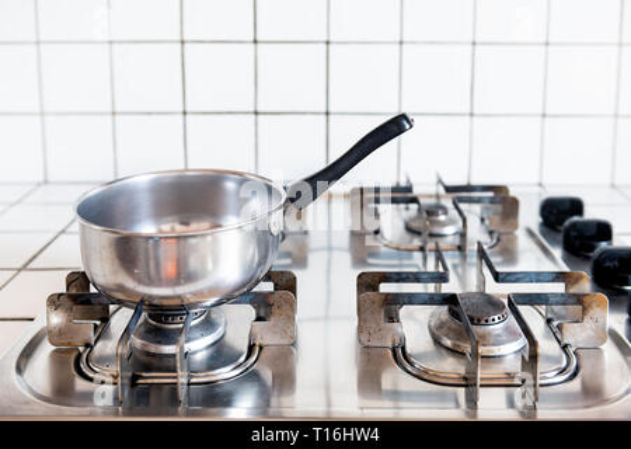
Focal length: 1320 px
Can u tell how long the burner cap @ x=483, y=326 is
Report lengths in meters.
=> 0.078 m
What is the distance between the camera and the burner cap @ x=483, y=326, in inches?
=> 43.1 in
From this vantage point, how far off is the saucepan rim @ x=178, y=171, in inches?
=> 46.7 in
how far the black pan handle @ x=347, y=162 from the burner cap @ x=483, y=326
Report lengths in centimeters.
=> 20.2 cm
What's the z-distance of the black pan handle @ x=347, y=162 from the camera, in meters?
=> 1.188 m
